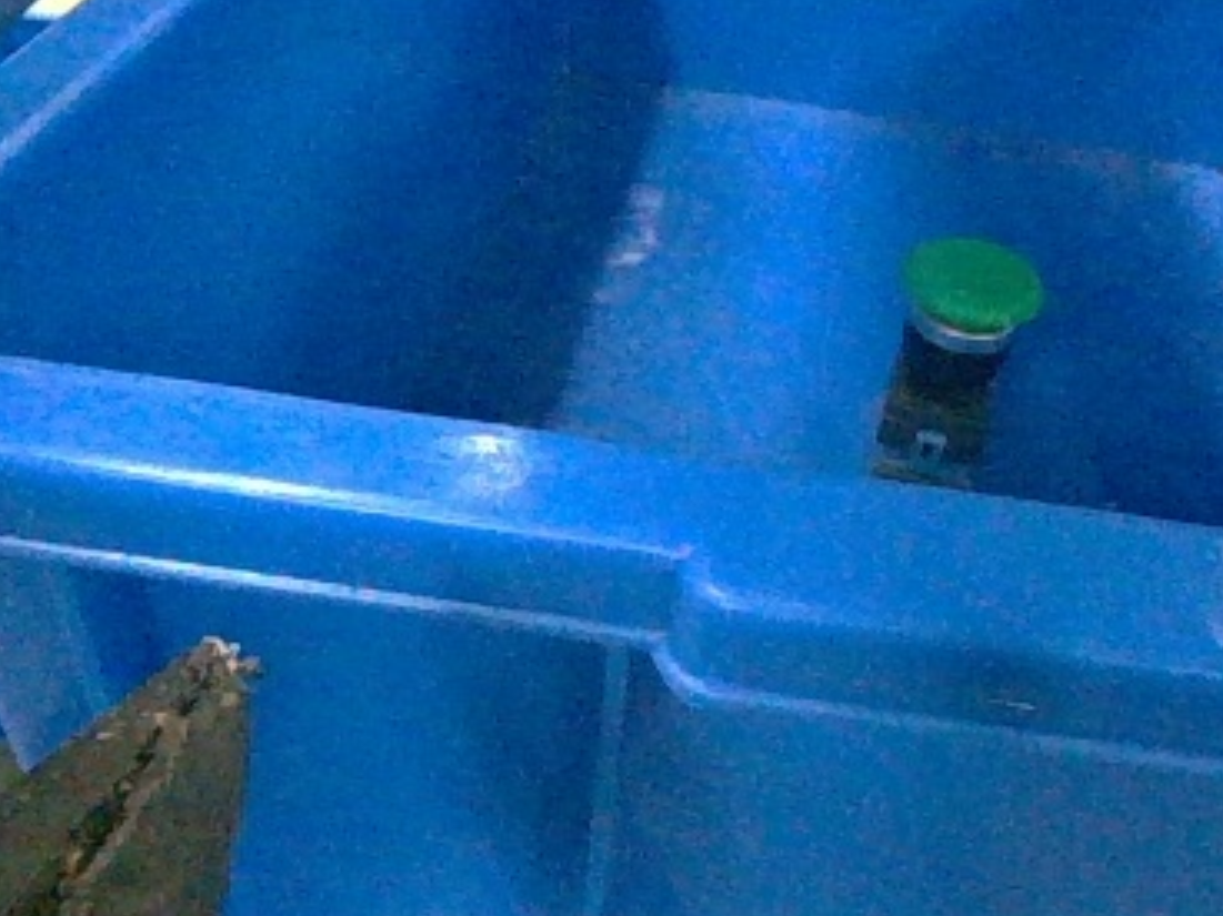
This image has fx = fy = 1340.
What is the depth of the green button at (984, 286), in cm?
37.3
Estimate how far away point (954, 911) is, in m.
0.184
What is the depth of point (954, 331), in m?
0.359
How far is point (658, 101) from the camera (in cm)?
60.5
